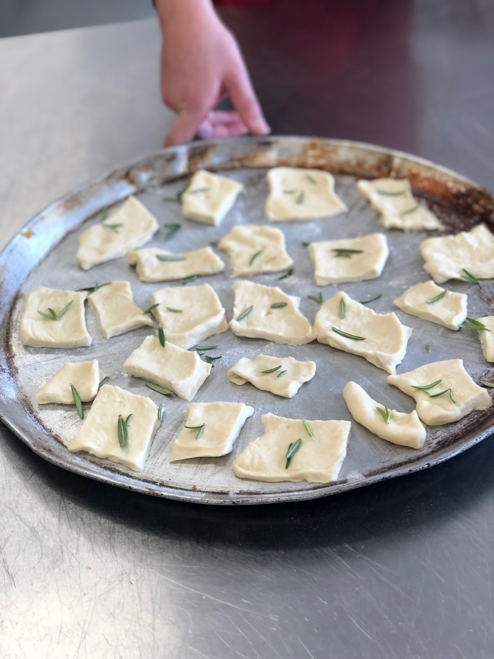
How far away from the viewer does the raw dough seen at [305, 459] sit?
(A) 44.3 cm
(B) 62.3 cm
(B)
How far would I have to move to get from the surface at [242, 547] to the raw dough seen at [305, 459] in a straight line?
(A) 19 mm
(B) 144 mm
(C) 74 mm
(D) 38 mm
(C)
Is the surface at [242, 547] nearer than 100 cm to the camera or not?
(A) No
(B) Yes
(B)
